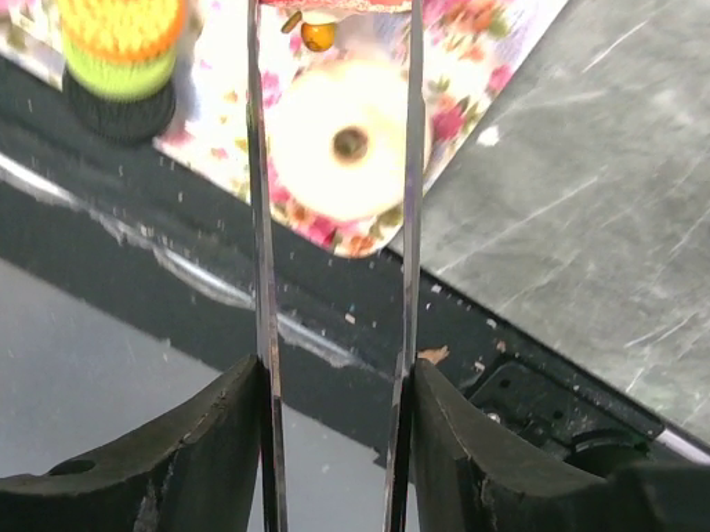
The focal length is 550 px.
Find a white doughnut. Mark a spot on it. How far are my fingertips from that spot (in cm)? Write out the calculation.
Where the fingertips would meet: pixel (336, 367), depth ≈ 14.9 cm
White doughnut: pixel (337, 140), depth ≈ 23.0 cm
Forward = object depth - fingertip depth = 23.0 - 14.9 = 8.1 cm
Right of the fingertips ≈ -0.2 cm
Down from the fingertips ≈ -8.6 cm
Distance = sqrt(forward^2 + right^2 + down^2) = sqrt(8.1^2 + (-0.2)^2 + (-8.6)^2) = 11.8 cm
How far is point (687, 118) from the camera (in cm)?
25.2
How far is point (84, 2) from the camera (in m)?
0.212
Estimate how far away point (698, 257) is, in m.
0.283
